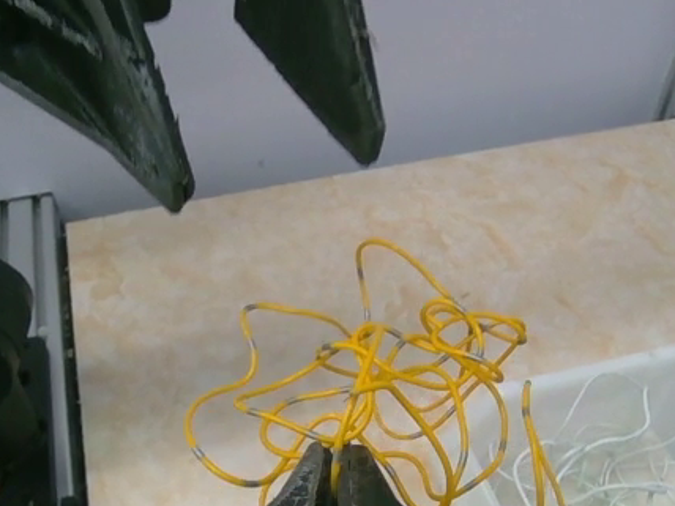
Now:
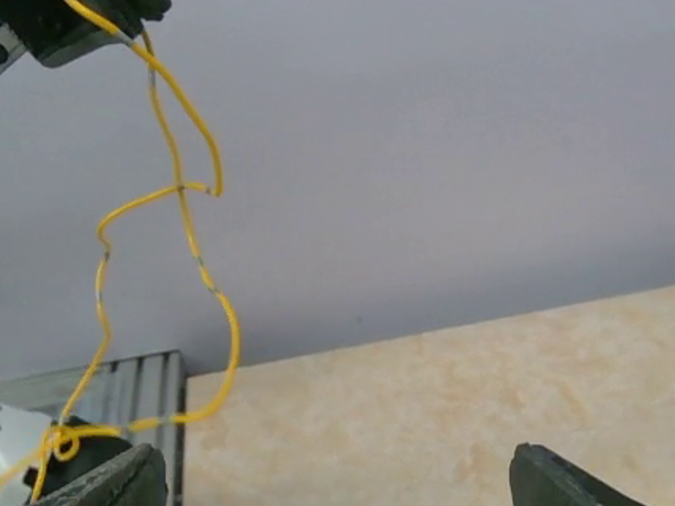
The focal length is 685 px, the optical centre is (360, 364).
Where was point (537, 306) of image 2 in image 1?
[450, 154]
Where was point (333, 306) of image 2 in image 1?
[233, 144]
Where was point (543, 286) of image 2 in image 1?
[457, 130]
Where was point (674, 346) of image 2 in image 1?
[593, 189]
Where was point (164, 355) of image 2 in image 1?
[34, 199]
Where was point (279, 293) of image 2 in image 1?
hidden
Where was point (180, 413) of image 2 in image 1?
[61, 262]
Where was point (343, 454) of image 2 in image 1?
[259, 299]
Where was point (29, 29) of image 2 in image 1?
moved
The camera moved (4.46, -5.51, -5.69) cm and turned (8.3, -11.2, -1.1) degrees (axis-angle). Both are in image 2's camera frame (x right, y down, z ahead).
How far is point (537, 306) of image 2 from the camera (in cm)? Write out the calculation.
Same point in image 1: (450, 154)
Lens distortion: small
Without the rotation = (450, 154) rotated by (-8.3, 11.2, 1.1) degrees = (590, 255)
Parallax in x = 590 - 537 = 53 px
Pixels from centre = 590 - 360 = 230 px
Depth = (focal length · move right - pixels from centre · move ahead) / parallax = (685 · 4.46 - 230 · (-5.69)) / 53 = (3055.1 - (-1308.7)) / 53 = 4363.8 / 53 = 82.3 cm
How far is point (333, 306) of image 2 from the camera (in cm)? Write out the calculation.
Same point in image 1: (233, 144)
Lens distortion: small
Without the rotation = (233, 144) rotated by (-8.3, 11.2, 1.1) degrees = (374, 251)
Parallax in y = 251 - 306 = -55 px
Pixels from centre = 251 - 364 = -113 px
Depth = (focal length · move down - pixels from centre · move ahead) / parallax = (685 · (-5.51) - (-113) · (-5.69)) / (-55) = (-3774.35 - 642.97) / (-55) = -4417.32 / (-55) = 80.3 cm
